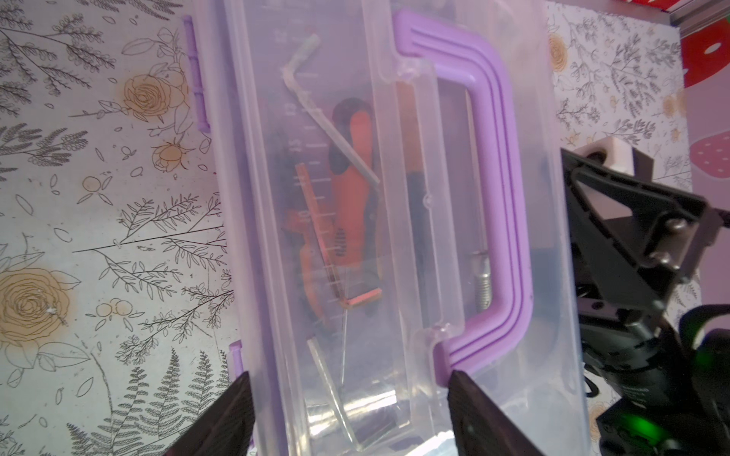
* **the surface at (136, 44) depth value:** 0.173 m.
* **camera distance difference the surface at (548, 73) vs the surface at (118, 252):** 0.092 m.
* **range to the surface at (75, 198):** 0.163 m.
